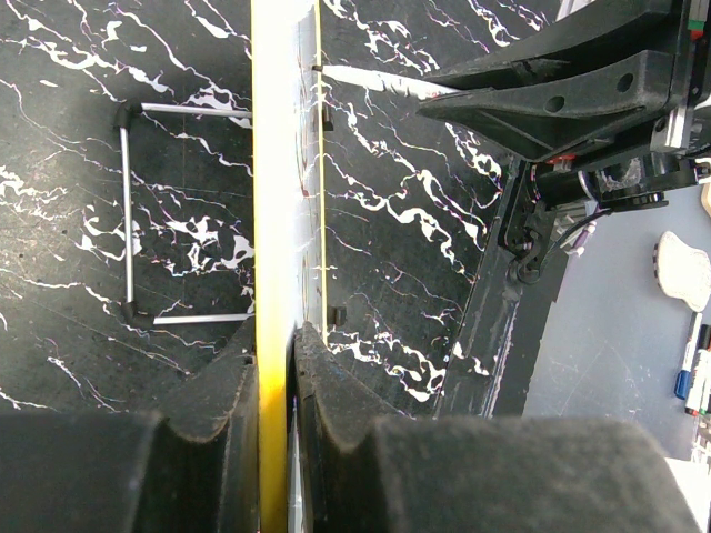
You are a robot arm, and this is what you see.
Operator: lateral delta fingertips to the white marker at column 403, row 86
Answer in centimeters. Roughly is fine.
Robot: right by 7 cm
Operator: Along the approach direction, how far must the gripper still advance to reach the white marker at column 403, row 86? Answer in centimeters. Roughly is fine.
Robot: 17 cm
